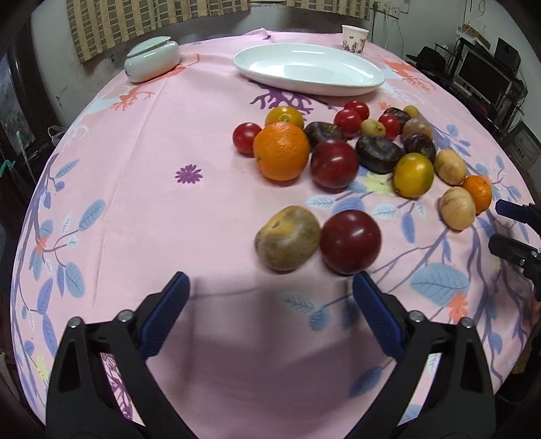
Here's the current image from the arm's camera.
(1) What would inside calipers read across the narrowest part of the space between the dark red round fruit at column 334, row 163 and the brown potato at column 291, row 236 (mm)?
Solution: 40 mm.
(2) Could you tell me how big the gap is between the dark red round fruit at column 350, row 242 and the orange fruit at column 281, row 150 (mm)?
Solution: 48 mm.
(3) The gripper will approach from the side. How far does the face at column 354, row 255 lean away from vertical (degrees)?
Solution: 40°.
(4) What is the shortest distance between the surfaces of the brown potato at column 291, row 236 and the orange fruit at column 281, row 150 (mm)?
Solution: 38 mm.
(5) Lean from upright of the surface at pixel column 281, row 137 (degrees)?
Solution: 70°.
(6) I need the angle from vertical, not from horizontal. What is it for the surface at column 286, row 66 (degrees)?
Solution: 88°.
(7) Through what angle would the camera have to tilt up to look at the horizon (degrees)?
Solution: 61°.
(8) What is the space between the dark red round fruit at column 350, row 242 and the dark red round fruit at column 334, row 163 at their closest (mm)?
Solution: 37 mm.
